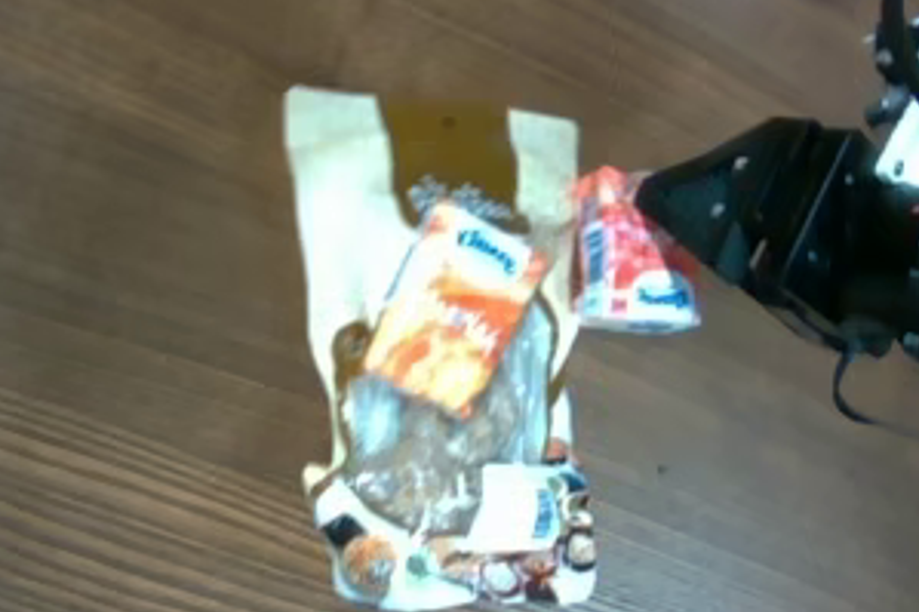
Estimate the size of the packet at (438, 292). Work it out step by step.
Real span ≈ 22.5 cm
Opposite edges: (430, 103), (452, 603)
Apparent span = √((452 - 430)² + (603 - 103)²) = 500 px
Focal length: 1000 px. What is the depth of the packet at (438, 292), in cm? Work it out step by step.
Depth = focal length · real span / apparent span = 1000 · 22.5 / 500 = 45.0 cm
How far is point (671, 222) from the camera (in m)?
0.431
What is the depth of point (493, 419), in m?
0.437
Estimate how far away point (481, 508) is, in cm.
43.6
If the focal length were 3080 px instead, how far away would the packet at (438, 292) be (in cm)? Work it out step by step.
Depth = focal length · real span / apparent span = 3080 · 22.5 / 500 = 138.6 cm
